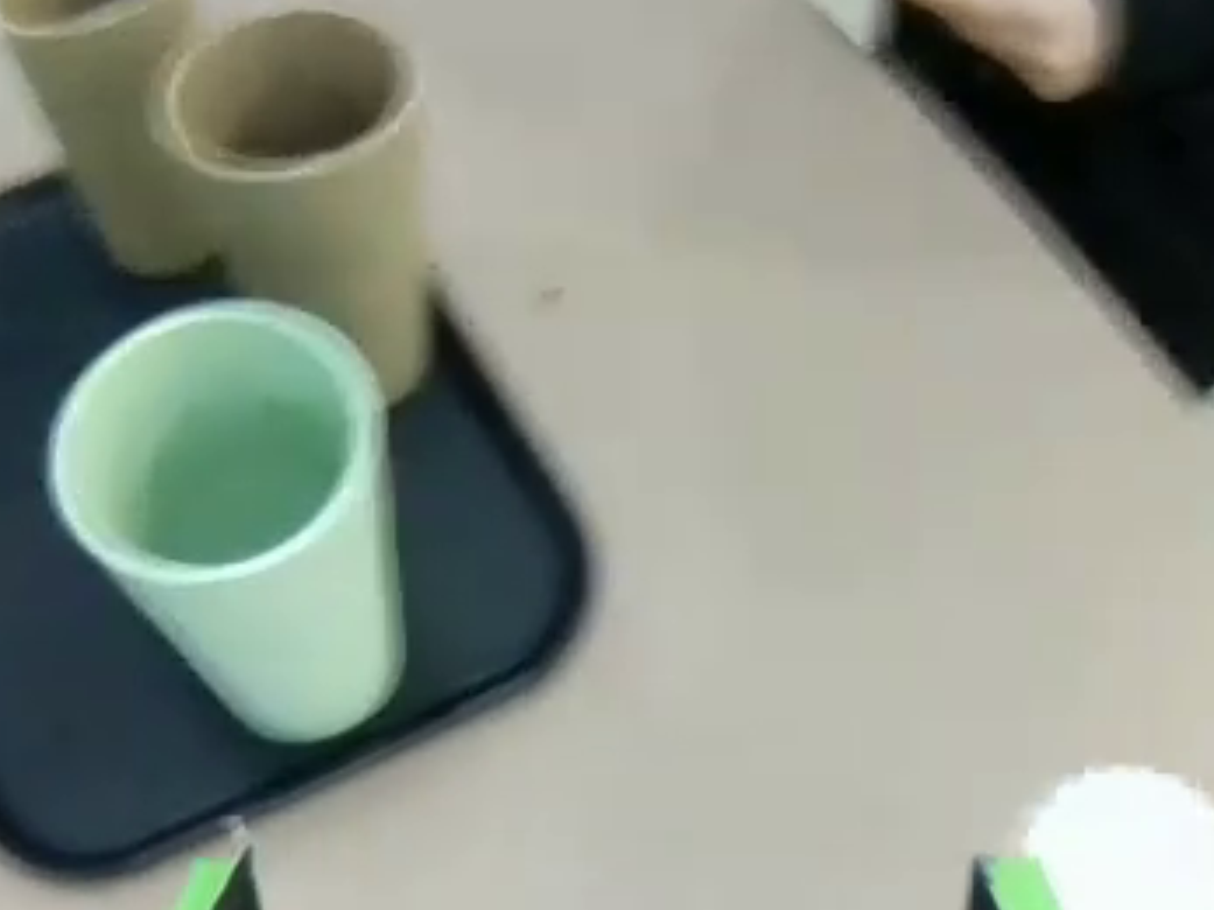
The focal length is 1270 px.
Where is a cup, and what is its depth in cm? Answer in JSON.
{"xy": [218, 442], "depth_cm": 39.3}
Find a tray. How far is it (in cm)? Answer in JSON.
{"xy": [96, 757], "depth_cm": 44.5}
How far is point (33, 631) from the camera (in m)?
0.47
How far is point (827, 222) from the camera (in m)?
0.59
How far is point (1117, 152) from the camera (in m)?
0.72
